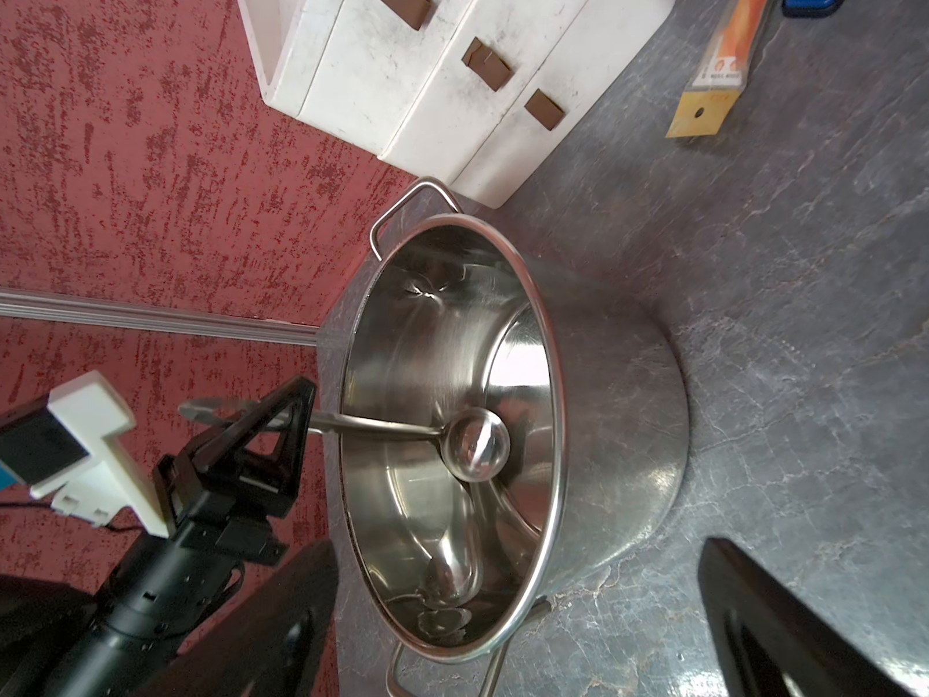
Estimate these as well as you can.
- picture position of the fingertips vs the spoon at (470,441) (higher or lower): lower
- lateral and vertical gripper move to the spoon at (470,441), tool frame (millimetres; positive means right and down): -45, 172
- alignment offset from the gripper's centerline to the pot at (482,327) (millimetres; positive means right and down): -35, 82
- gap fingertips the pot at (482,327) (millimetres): 323
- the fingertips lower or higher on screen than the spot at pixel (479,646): higher
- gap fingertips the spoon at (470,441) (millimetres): 307
